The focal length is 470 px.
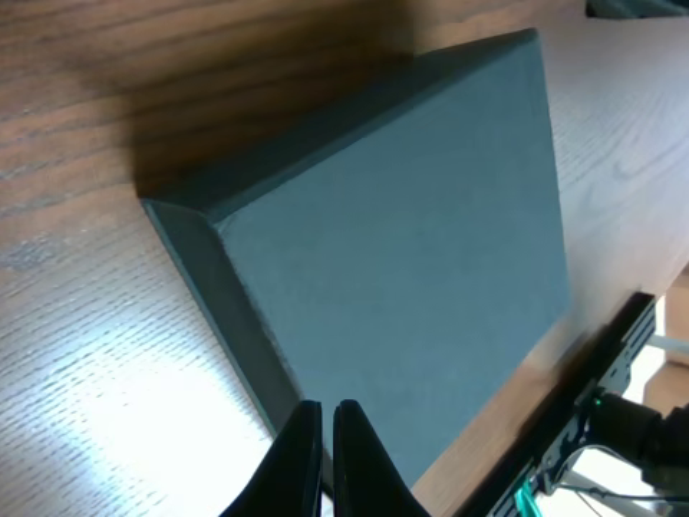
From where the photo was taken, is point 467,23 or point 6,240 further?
point 467,23

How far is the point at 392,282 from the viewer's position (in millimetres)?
209

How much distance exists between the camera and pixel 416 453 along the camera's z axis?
0.799 ft

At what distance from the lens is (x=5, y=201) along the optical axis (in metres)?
0.18

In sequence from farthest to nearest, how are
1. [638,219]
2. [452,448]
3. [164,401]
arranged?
[638,219]
[452,448]
[164,401]

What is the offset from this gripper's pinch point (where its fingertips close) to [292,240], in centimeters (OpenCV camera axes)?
(-1.4, -4.0, 7.7)

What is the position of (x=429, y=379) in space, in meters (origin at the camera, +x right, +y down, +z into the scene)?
(0.043, 0.062, 0.239)

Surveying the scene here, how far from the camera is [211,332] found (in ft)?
0.81

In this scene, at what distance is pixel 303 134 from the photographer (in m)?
0.21

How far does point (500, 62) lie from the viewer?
23.2 cm

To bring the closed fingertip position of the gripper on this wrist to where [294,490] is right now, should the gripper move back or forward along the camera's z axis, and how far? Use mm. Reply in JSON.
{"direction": "back", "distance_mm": 34}

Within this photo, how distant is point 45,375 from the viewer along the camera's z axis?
0.20m

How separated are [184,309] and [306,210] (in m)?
0.10

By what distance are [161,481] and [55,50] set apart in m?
0.21

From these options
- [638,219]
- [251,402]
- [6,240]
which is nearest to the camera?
[6,240]

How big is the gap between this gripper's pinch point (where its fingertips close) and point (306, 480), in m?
0.03

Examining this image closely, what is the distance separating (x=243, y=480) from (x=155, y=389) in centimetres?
8.7

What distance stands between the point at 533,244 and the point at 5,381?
0.28m

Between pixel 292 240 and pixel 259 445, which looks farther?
pixel 259 445

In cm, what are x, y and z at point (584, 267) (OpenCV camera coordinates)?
(26.3, 1.0, 52.1)

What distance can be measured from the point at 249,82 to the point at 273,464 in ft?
0.70

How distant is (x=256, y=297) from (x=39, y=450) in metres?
0.13

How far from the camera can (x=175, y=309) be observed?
233 mm

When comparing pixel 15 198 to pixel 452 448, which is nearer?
pixel 15 198

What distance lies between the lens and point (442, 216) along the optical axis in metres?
0.22

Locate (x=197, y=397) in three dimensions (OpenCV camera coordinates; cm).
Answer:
(-8.0, 7.5, 24.9)

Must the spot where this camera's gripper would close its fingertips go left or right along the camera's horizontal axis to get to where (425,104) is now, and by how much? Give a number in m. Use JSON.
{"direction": "right", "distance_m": 0.040}
